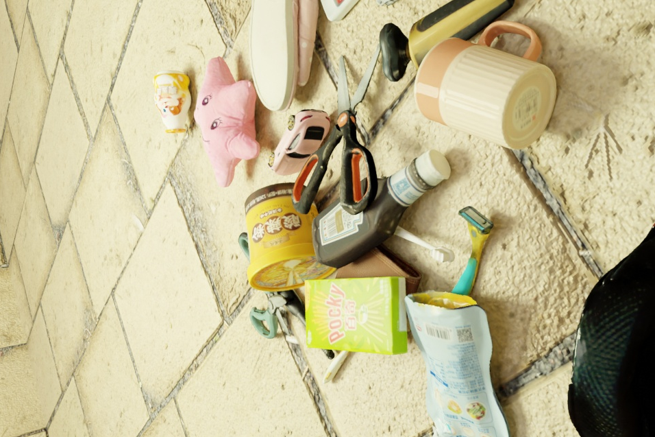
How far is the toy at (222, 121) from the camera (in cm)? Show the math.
Edge pixels: (218, 57), (227, 187)
Real span across the line of sight ≈ 20.0 cm
Apparent span = √((227 - 218)² + (187 - 57)²) = 130 px
Focal length ≈ 630 px
Depth = focal length × real span / apparent span = 630 × 20.0 / 130 = 96.9 cm
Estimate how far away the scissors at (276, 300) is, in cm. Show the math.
Edge pixels: (246, 233), (262, 336)
Real span across the line of sight ≈ 15.7 cm
Apparent span = √((262 - 246)² + (336 - 233)²) = 104 px
Depth = focal length × real span / apparent span = 630 × 15.7 / 104 = 95.1 cm
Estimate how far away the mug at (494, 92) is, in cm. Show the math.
Edge pixels: (414, 84), (557, 85)
Real span across the line of sight ≈ 13.3 cm
Apparent span = √((557 - 414)² + (85 - 84)²) = 143 px
Depth = focal length × real span / apparent span = 630 × 13.3 / 143 = 58.6 cm
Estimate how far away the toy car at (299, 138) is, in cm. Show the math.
Edge pixels: (316, 109), (283, 175)
Real span across the line of sight ≈ 9.9 cm
Apparent span = √((316 - 283)² + (175 - 109)²) = 74 px
Depth = focal length × real span / apparent span = 630 × 9.9 / 74 = 84.3 cm
